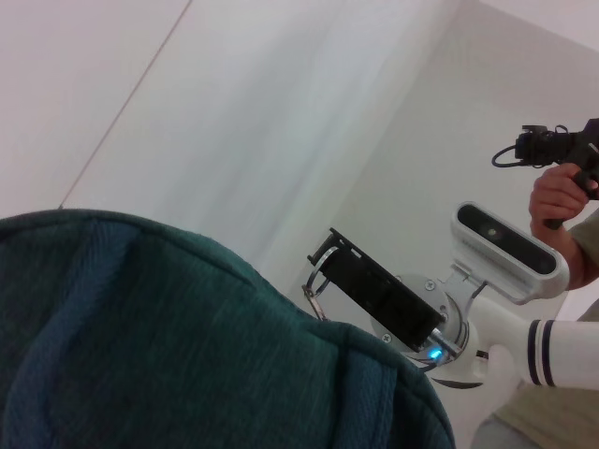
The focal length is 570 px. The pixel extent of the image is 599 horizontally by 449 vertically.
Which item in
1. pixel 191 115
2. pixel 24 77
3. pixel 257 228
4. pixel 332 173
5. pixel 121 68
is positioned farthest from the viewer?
pixel 332 173

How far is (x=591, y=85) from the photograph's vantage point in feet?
5.618

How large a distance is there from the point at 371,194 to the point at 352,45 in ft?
2.234

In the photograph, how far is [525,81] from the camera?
5.695ft

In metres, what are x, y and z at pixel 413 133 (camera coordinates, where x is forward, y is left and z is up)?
(1.757, -0.368, 0.290)

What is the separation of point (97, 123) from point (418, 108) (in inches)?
52.47

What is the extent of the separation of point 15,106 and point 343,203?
4.270 feet

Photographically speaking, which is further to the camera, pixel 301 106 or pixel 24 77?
pixel 301 106

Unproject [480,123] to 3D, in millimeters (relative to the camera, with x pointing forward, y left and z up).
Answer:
(1737, -566, 317)

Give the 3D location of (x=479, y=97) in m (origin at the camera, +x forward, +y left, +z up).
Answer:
(1.746, -0.565, 0.395)

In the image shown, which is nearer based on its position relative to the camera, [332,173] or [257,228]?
[257,228]

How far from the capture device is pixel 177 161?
76.8 centimetres

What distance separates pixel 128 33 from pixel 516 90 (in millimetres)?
1449

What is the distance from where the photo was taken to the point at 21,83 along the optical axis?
0.492 meters

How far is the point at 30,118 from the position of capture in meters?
0.518

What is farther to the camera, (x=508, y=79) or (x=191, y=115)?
(x=508, y=79)

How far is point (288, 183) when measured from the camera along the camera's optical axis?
1208mm

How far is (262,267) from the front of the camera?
1336mm

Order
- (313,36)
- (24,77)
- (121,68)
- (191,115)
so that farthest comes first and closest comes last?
(313,36), (191,115), (121,68), (24,77)

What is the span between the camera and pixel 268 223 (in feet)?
3.988

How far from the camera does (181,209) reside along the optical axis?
33.15 inches

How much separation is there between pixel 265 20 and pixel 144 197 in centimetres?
29.6

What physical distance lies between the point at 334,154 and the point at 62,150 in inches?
35.57
